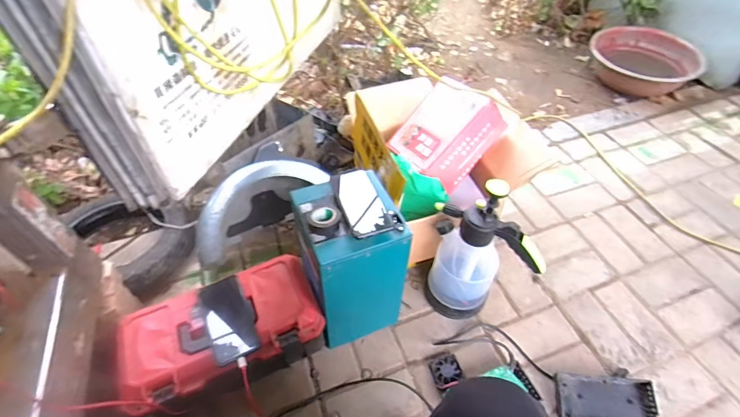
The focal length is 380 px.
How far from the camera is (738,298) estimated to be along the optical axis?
85.6 centimetres

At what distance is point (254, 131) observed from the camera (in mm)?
1248

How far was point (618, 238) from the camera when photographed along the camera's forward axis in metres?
0.996

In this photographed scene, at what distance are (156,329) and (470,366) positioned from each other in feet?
2.040

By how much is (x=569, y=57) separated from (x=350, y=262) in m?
1.527

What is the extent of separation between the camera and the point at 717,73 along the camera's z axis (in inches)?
54.57

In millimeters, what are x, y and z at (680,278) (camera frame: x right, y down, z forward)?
(736, 166, 907)

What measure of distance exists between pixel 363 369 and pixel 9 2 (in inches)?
31.61

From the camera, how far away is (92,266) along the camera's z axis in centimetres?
71.4

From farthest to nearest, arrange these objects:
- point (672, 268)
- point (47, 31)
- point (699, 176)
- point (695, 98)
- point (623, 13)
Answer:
point (623, 13), point (695, 98), point (699, 176), point (672, 268), point (47, 31)

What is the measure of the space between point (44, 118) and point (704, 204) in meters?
1.485

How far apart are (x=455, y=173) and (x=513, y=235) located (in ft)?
0.748

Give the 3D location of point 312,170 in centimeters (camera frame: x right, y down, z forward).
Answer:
(-15.5, -10.2, 103.6)

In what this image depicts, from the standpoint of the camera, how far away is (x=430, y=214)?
85.7 centimetres

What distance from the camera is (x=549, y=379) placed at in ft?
2.580

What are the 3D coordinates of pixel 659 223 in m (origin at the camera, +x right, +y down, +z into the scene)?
(0.769, 0.040, 1.018)

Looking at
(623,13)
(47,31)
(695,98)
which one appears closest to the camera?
(47,31)

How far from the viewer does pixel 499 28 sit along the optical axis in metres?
1.799

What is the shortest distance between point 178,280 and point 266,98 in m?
0.504

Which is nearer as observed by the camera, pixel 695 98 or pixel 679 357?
pixel 679 357

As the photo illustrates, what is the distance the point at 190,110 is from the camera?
0.669m

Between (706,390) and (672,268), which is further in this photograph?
(672,268)

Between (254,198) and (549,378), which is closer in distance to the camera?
(549,378)
